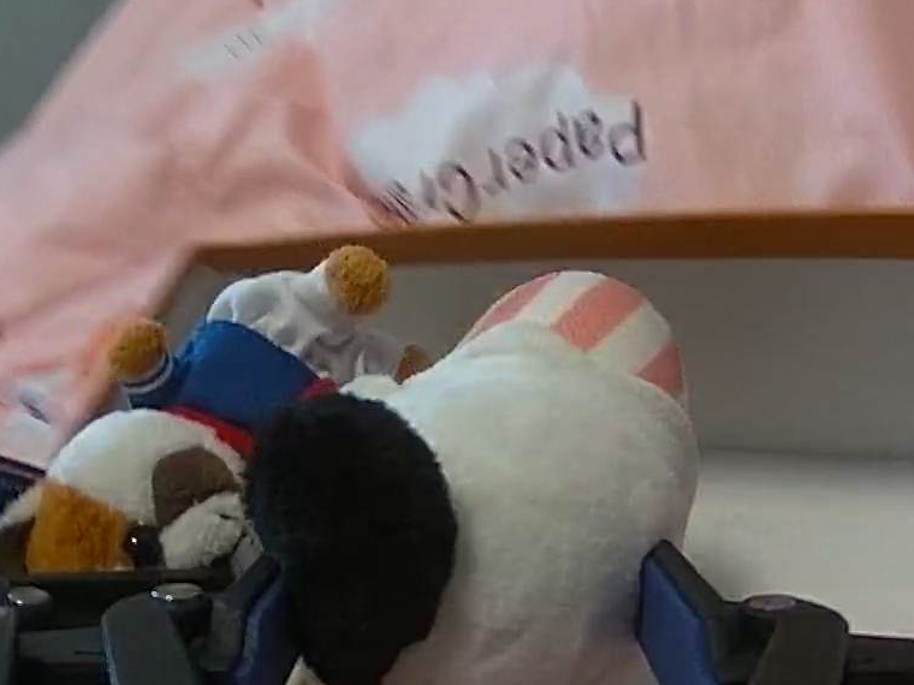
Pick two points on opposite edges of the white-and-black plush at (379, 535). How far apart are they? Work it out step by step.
Physical size ~ 2.4 cm
Edges: (284, 571), (452, 508)
Size in pixels = sqrt((452 - 284)**2 + (571 - 508)**2) = 179 px
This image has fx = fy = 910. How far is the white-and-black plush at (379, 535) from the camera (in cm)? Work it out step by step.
Depth = focal length * physical size / size in pixels = 910 * 2.4 / 179 = 12.2 cm
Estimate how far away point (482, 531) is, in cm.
12.0
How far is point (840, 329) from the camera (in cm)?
24.3
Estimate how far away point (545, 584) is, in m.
0.119
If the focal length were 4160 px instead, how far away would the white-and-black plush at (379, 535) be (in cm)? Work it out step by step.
Depth = focal length * physical size / size in pixels = 4160 * 2.4 / 179 = 55.8 cm
